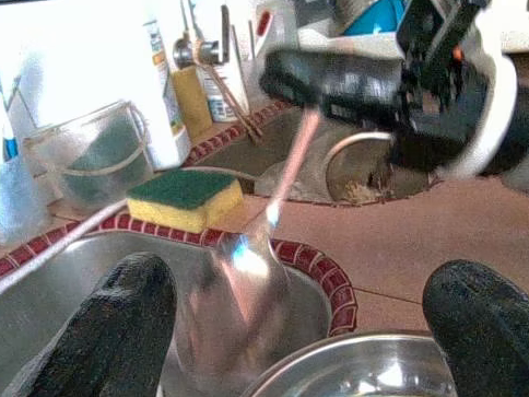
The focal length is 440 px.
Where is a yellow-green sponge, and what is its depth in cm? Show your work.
Pixel: (185, 199)
Edges: (130, 191), (235, 207)
Size in pixels = √((235 - 130)² + (207 - 191)²) = 106 px
Real size ≈ 10.5 cm
Depth = focal length × real size / size in pixels = 440 × 10.5 / 106 = 43.6 cm
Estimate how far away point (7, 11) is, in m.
0.446
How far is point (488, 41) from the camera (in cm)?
22.4
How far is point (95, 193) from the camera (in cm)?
44.7
